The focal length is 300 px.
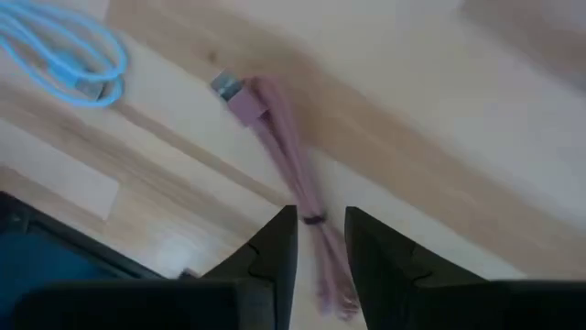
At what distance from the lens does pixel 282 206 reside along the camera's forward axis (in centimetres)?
19.4

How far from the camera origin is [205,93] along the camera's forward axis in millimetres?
173

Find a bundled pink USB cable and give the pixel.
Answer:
(286, 146)

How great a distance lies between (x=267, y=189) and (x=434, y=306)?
0.146m

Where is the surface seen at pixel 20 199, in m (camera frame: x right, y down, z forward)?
(-0.212, 0.026, 0.229)

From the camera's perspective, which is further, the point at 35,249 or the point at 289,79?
the point at 35,249

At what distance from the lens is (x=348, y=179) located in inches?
7.04

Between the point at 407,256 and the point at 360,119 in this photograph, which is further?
the point at 360,119

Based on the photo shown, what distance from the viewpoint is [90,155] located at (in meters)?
0.204

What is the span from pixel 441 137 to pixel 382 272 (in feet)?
0.371

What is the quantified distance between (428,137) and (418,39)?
5.0cm

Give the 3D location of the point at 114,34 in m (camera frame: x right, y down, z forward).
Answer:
(-0.102, -0.074, 0.167)

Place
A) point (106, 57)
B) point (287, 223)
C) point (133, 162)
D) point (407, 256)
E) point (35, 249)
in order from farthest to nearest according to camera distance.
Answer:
point (35, 249), point (133, 162), point (106, 57), point (287, 223), point (407, 256)

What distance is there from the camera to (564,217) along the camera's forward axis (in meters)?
0.166

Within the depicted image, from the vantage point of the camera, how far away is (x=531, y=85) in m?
0.143

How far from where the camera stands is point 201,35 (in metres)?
0.160

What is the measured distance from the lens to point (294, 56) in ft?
0.513

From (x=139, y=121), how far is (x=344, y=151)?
129mm
